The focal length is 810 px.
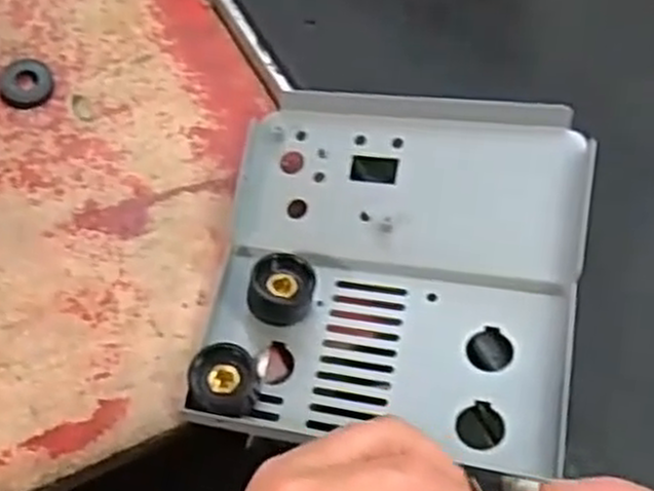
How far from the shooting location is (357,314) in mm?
387

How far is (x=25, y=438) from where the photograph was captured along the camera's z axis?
1.129 feet

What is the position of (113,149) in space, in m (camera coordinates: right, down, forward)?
(-0.115, -0.051, 0.426)

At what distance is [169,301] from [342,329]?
8.4 cm

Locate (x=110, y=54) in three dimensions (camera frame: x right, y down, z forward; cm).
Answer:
(-12.5, -10.9, 45.9)

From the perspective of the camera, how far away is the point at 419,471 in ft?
0.82

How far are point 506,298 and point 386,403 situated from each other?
0.241 ft

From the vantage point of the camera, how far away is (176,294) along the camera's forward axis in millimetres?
392

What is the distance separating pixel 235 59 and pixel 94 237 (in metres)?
0.14

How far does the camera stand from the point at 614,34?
50.1 centimetres

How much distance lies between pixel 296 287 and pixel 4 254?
14.5 cm

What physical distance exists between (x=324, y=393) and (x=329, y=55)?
199mm

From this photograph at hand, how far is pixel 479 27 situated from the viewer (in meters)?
0.50

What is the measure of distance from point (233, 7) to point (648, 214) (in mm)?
244

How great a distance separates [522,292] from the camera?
0.39 metres

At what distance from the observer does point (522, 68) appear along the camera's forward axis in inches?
19.16

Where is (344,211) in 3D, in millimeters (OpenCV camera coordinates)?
(6, -16, 407)

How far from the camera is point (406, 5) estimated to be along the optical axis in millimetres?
499
